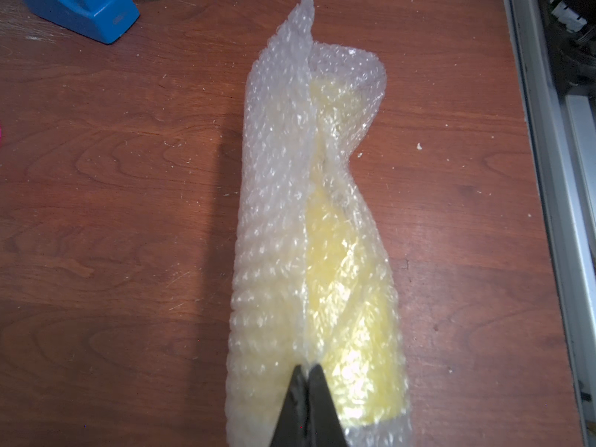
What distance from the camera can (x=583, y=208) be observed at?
0.199 m

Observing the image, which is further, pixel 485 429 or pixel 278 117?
pixel 485 429

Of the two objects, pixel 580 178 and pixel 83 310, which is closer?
pixel 83 310

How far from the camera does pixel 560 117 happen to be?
22.5 cm

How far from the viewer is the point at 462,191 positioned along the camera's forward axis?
205 millimetres

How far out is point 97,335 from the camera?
0.596 ft

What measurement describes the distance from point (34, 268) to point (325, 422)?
0.245 metres

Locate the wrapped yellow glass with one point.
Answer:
(345, 270)

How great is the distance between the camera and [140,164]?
0.222 meters

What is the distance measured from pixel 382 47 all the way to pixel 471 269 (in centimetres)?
22.0

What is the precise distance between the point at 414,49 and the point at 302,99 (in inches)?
7.98

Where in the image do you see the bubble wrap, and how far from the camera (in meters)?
(275, 231), 0.106 meters

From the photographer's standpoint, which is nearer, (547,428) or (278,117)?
(278,117)

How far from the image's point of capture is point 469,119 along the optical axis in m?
0.226

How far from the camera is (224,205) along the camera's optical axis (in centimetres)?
20.8

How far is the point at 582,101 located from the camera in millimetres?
228

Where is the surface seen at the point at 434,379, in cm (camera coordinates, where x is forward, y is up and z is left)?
(16.5, -10.0, -9.4)

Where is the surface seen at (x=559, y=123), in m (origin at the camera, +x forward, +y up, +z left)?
(0.223, 0.088, -0.245)

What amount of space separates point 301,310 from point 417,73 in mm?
257
